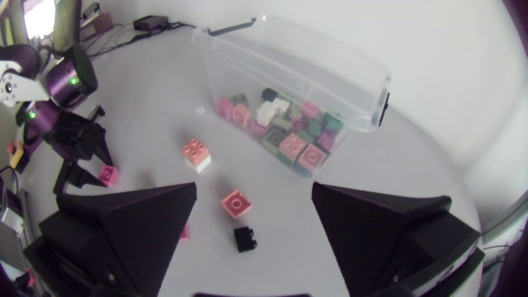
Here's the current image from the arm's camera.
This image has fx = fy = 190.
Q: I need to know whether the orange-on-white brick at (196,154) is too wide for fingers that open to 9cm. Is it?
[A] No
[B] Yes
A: [A]
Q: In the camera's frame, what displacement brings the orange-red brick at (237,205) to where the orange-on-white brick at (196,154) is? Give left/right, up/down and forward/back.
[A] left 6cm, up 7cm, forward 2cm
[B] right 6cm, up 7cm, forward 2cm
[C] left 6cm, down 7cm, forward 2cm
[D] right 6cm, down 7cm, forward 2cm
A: [A]
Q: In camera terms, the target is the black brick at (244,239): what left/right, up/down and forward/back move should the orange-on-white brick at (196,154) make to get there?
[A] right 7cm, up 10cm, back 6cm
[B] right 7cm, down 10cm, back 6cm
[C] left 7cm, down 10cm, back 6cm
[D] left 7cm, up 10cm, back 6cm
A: [B]
